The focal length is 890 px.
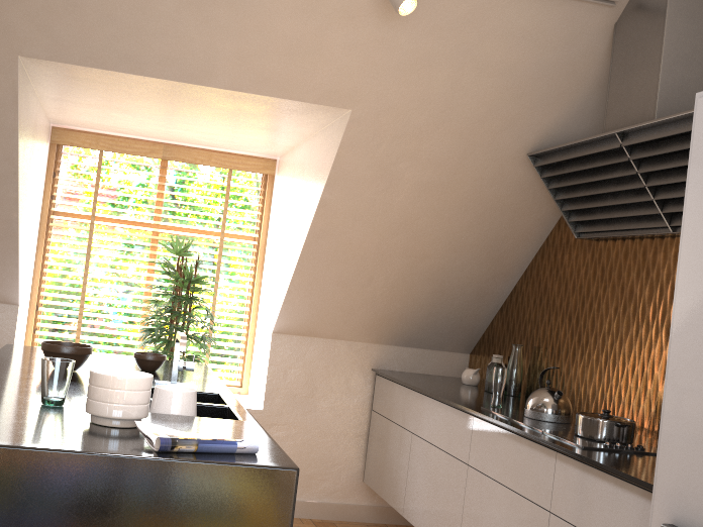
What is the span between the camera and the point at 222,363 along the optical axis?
590 cm

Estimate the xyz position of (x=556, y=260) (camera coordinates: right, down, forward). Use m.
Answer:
(1.05, -0.01, 4.69)

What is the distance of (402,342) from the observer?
5.48 meters

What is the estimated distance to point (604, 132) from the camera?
3.66 m

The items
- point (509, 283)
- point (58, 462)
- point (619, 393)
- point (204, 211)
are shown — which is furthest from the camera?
point (204, 211)

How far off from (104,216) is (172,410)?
297cm

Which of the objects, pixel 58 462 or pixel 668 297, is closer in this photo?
pixel 58 462

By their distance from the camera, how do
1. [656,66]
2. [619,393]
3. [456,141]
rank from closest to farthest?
[656,66] → [619,393] → [456,141]

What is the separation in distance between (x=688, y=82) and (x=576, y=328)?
4.56 feet

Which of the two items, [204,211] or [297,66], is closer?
[297,66]

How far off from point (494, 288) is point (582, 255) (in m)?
0.78

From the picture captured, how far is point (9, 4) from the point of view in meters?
3.48

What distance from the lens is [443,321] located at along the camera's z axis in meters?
5.34

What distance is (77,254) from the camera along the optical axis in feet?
18.6

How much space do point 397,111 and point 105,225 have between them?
2.47 meters

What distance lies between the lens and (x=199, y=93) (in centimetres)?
404

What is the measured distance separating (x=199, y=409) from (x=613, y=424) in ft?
4.98

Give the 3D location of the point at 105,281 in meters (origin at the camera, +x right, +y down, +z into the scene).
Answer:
(-1.59, 0.11, 5.71)

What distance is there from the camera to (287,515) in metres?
2.25

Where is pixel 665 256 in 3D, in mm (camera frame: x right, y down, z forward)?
(1295, -27, 3782)

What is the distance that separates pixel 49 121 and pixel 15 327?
1.31m

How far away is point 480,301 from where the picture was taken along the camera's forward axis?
5209 millimetres

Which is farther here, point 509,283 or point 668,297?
point 509,283
